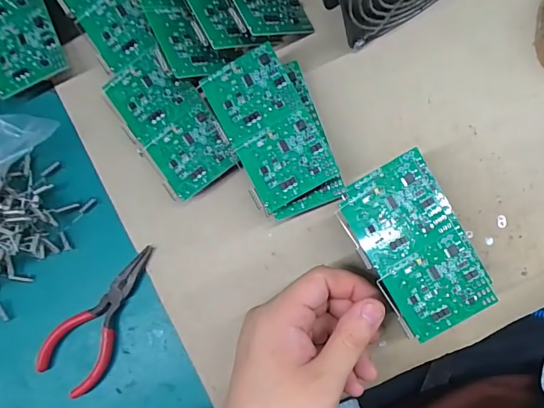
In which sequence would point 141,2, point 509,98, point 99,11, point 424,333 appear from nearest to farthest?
point 424,333 < point 509,98 < point 141,2 < point 99,11

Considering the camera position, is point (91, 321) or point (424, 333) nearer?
point (424, 333)

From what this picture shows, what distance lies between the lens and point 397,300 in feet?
0.83

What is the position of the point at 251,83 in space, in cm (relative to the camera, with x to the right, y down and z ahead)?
(-1.0, -8.0, 30.8)

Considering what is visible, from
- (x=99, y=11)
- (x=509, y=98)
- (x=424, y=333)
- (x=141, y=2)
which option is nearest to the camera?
(x=424, y=333)

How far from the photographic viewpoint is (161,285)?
349mm

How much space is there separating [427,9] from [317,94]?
0.336 ft

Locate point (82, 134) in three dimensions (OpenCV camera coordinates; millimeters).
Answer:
(-137, -49, 367)

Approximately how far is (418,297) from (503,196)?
108 mm

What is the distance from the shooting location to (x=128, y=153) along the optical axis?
0.36 metres

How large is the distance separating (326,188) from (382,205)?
0.176 ft

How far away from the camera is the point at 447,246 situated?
245 mm

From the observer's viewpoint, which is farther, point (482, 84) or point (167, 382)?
point (167, 382)

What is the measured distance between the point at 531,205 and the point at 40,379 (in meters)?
0.41

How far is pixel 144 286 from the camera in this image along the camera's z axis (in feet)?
1.16

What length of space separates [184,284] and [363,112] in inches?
7.47

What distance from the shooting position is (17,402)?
37.9 centimetres

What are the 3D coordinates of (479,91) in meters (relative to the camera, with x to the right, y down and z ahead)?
(0.154, -0.083, 0.300)

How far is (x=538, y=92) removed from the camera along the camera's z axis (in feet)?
0.94

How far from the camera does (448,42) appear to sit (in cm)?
31.1

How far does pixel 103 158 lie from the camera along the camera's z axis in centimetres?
36.6

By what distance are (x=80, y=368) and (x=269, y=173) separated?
22.4 cm

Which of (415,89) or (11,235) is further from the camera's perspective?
(11,235)
